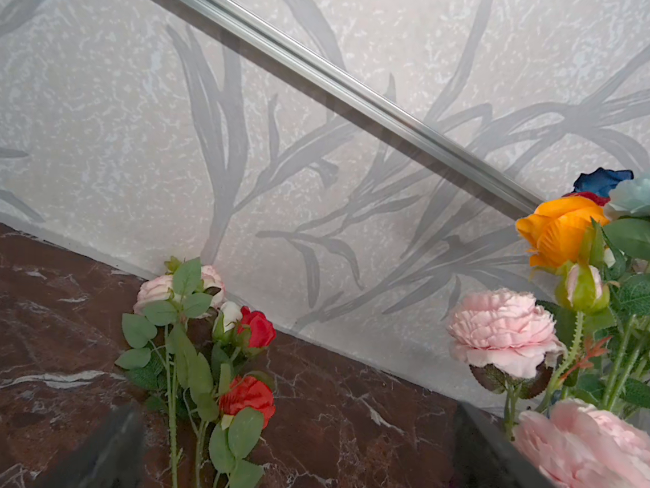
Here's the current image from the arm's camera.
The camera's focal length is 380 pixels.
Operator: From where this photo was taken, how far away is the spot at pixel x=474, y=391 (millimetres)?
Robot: 850 mm
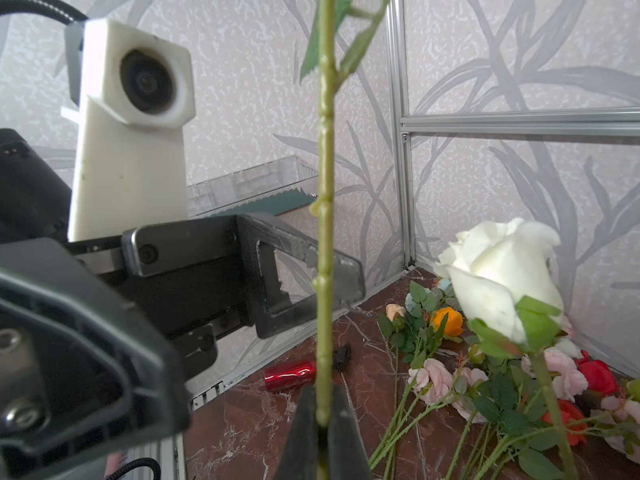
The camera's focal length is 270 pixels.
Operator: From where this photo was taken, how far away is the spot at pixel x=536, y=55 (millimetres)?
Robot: 445 mm
